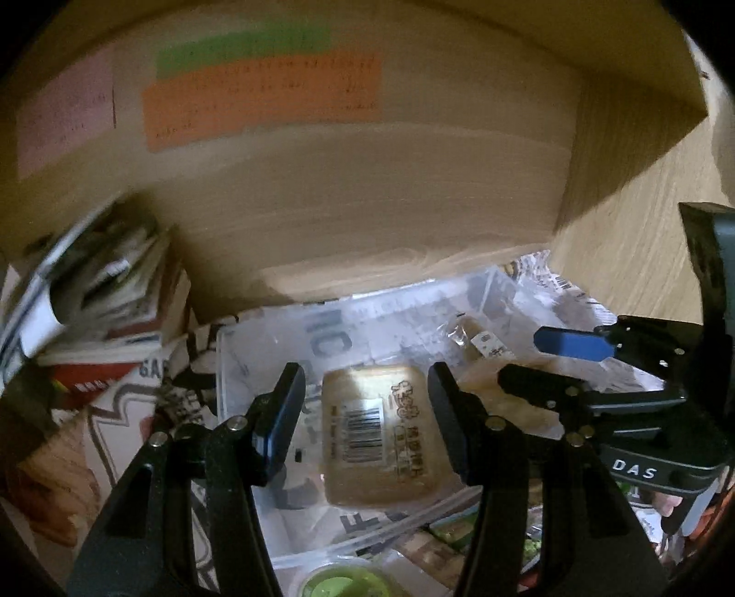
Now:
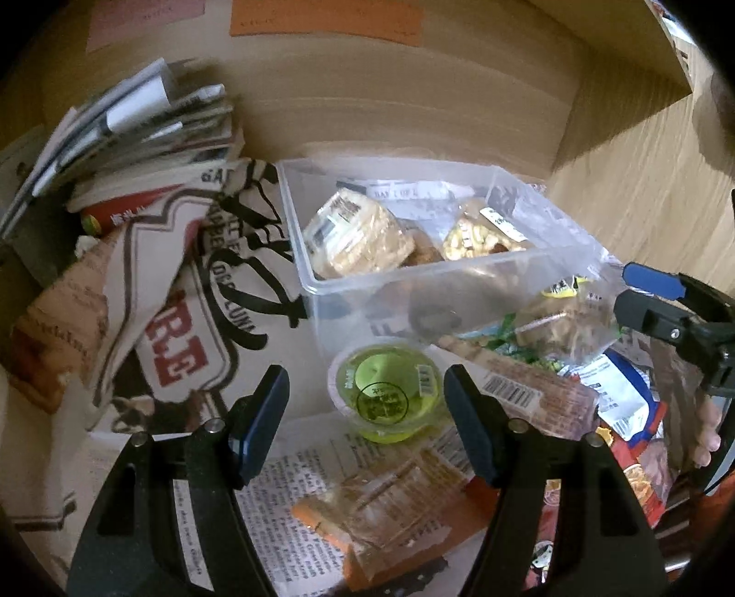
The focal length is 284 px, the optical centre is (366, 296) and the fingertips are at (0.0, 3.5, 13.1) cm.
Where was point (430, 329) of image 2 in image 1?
[403, 512]
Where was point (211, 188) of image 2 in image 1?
[150, 385]
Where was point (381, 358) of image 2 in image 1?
[334, 582]
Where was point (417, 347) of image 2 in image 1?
[376, 560]
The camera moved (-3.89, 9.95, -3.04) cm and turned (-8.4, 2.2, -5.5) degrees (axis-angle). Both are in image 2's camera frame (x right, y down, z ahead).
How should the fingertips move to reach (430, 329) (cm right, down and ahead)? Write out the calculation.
Same point in image 1: (403, 512)
Lens distortion: too large to triangulate
Depth ≈ 18.5 cm
Right of the camera = (x - centre x) · depth / focal length = (430 - 366) · 18.5 / 284 = 4.2 cm
Down from the camera = (y - centre y) · depth / focal length = (329 - 296) · 18.5 / 284 = 2.1 cm
Offset = (right, down, depth) - fingertips = (4.2, 2.1, 18.5) - (0.0, 3.5, 13.1) = (4.2, -1.4, 5.4) cm
Between the fingers? no
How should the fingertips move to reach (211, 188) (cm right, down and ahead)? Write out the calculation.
Same point in image 1: (150, 385)
Lens distortion: too large to triangulate
Depth ≈ 17.0 cm
Right of the camera ≈ -11.1 cm
Down from the camera ≈ -7.7 cm
Offset = (right, down, depth) - fingertips = (-11.1, -7.7, 17.0) - (0.0, 3.5, 13.1) = (-11.1, -11.2, 3.9) cm
Between the fingers? no
